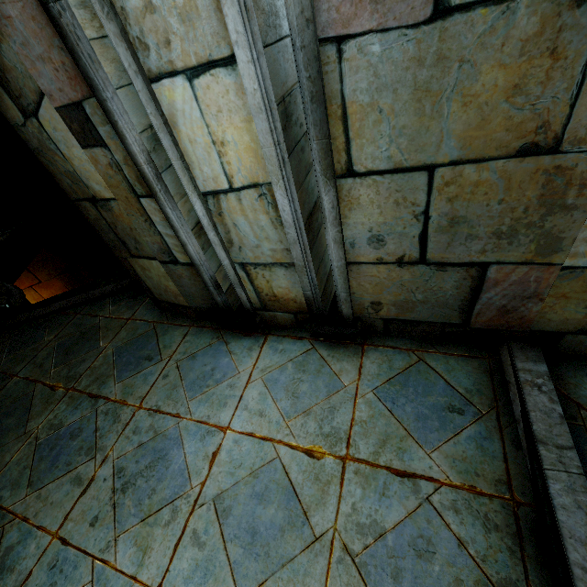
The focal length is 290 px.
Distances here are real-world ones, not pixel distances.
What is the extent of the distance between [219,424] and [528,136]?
2628 millimetres

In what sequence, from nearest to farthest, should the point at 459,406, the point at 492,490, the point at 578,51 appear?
the point at 578,51 < the point at 492,490 < the point at 459,406

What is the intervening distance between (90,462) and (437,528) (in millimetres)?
2560

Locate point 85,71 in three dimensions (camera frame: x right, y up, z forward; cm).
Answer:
(-115, 123, 163)

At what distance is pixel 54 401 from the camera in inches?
115

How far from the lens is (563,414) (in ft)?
6.19

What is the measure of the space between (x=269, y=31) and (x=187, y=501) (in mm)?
2820

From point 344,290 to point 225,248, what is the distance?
100 centimetres

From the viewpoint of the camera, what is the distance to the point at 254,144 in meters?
1.70

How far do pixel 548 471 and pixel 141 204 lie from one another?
123 inches

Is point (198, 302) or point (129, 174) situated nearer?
point (129, 174)

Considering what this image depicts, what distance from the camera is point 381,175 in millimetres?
1621

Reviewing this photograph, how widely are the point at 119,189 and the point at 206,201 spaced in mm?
742

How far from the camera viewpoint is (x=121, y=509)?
6.80ft

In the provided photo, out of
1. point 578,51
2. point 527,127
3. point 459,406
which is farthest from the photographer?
point 459,406

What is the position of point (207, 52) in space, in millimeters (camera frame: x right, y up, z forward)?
(-420, 1178, 1437)

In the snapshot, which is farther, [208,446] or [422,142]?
[208,446]

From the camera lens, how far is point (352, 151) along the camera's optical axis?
1574 mm

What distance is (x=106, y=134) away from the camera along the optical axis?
6.33 feet

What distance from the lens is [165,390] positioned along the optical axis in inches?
107

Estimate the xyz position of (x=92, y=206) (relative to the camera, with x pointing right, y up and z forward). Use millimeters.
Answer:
(-1764, 760, 2572)

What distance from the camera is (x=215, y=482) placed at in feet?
6.75
